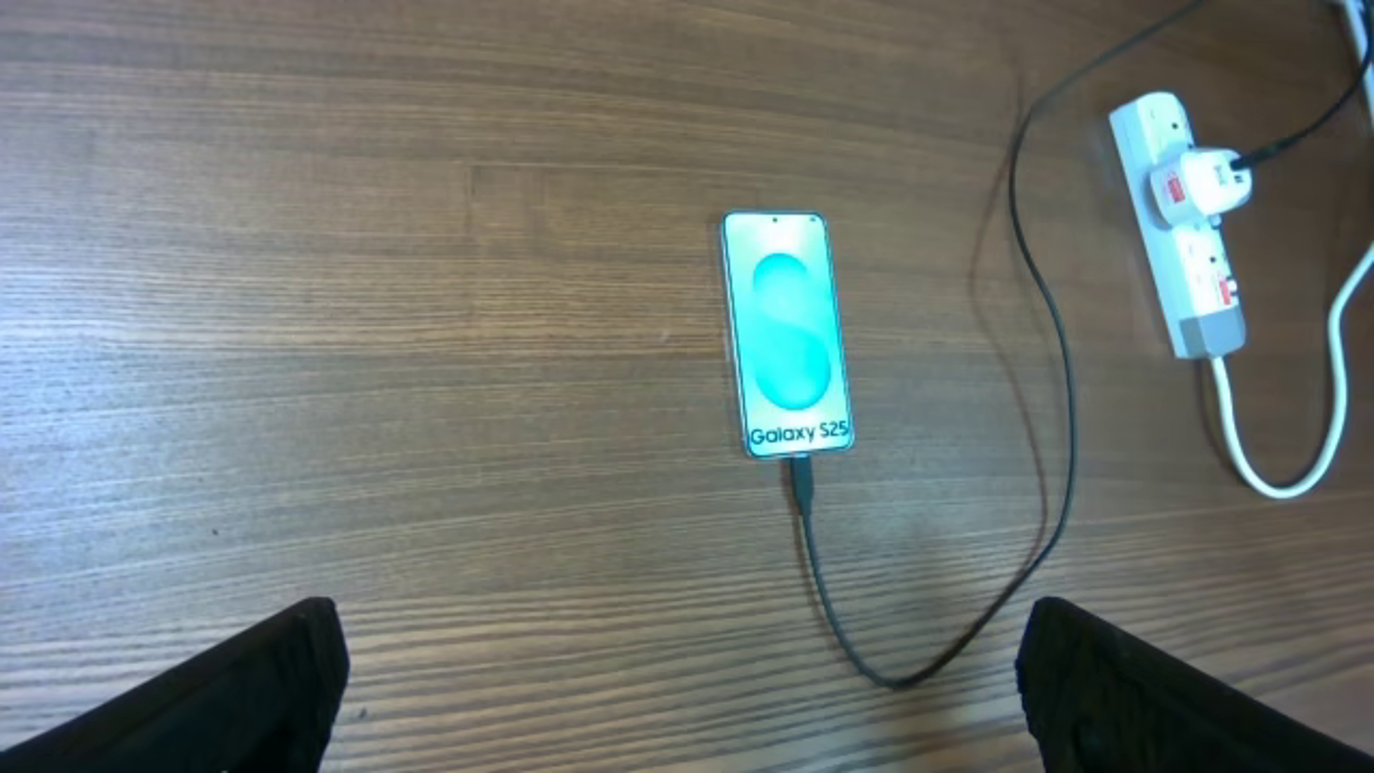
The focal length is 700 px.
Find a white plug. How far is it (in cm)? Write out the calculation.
Pixel: (1199, 190)
Opposite edges: (1190, 148), (1212, 215)
Size in pixels = sqrt((1212 - 1190)^2 + (215 - 148)^2) = 71 px
True size ≈ 5.1 cm
Depth = focal length * true size / size in pixels = 700 * 5.1 / 71 = 50.3 cm
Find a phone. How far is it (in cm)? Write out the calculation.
Pixel: (780, 271)
Opposite edges: (770, 213), (800, 454)
Size in pixels = sqrt((800 - 770)^2 + (454 - 213)^2) = 243 px
True size ≈ 14.5 cm
Depth = focal length * true size / size in pixels = 700 * 14.5 / 243 = 41.8 cm
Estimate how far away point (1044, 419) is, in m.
0.48
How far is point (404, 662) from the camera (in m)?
0.33
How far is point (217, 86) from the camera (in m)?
0.33
